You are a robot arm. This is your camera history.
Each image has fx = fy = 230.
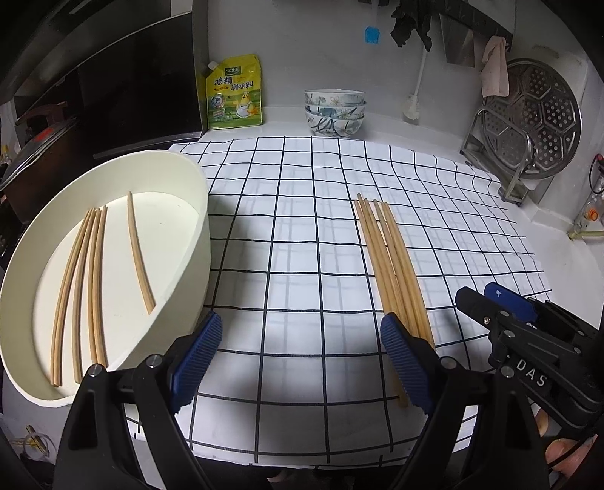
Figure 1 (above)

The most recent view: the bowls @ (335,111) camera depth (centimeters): 34.5
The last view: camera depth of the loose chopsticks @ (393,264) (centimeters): 22.7
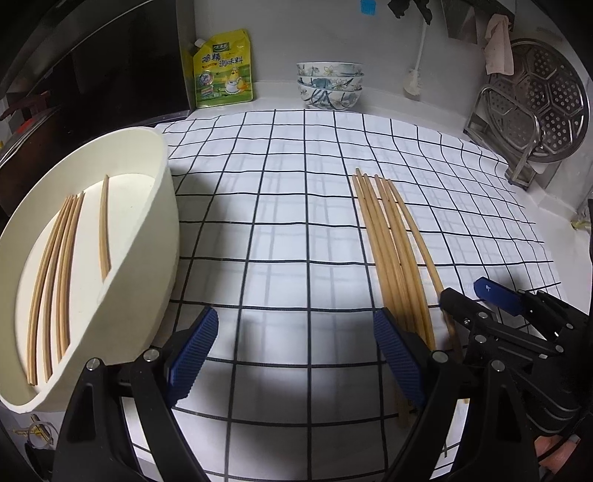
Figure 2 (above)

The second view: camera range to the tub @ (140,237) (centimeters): 8.9
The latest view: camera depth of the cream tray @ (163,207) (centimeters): 11.5
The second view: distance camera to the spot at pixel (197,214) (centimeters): 20.2
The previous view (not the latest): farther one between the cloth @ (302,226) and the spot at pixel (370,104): spot at pixel (370,104)
